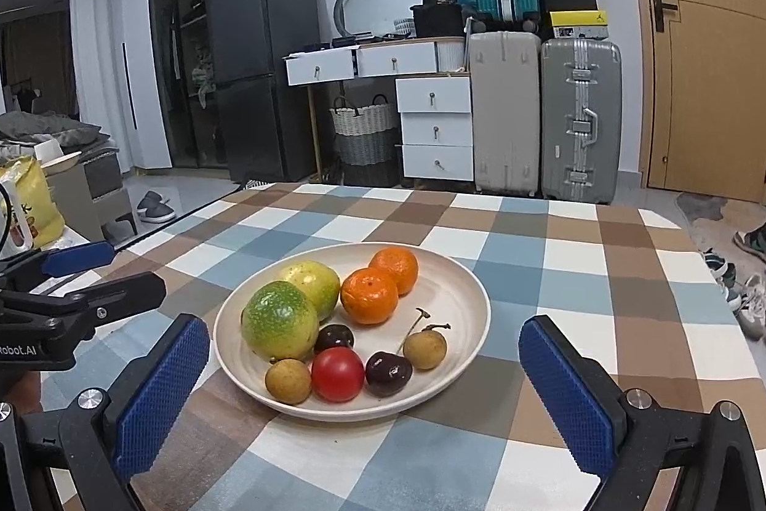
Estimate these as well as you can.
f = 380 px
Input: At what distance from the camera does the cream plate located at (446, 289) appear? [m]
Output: approximately 0.298 m
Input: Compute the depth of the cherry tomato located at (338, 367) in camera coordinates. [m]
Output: approximately 0.200 m
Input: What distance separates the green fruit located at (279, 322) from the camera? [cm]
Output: approximately 21.0 cm
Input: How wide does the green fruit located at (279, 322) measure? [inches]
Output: approximately 1.9 in
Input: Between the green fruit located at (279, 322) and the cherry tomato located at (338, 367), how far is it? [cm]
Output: approximately 4.3 cm
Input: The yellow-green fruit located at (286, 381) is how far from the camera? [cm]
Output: approximately 19.5 cm
